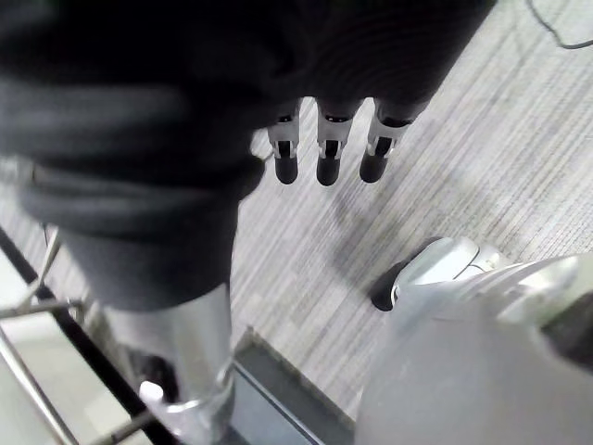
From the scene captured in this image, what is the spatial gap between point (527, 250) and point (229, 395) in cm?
60.7

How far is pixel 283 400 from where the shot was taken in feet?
2.075

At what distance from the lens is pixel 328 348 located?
60.8 cm

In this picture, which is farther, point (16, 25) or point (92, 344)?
point (92, 344)

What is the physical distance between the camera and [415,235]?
56.4 cm

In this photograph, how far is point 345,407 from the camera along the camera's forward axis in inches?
23.13

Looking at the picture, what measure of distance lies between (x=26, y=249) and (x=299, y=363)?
0.975 metres

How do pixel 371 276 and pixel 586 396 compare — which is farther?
pixel 371 276

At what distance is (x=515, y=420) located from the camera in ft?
0.337

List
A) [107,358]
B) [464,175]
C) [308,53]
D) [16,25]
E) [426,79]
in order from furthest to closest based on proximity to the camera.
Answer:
[107,358] → [464,175] → [426,79] → [308,53] → [16,25]

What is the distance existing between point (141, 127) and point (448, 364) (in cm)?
17.0

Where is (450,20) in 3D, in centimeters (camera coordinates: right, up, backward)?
(3.6, 4.7, -6.1)

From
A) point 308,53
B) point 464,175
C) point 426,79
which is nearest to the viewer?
point 308,53

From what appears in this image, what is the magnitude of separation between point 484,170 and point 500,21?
29.3cm

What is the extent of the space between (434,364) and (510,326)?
0.142 feet

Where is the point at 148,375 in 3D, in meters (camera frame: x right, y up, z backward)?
(-0.038, -0.039, -0.076)

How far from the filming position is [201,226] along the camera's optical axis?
6.0 centimetres

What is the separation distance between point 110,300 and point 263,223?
2.001ft

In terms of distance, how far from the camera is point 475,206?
1.746 feet

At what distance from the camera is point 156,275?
63 millimetres

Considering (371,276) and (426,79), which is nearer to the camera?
(426,79)

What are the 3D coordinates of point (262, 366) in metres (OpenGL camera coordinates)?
(-0.061, -0.311, -0.656)

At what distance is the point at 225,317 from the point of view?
3.11 inches
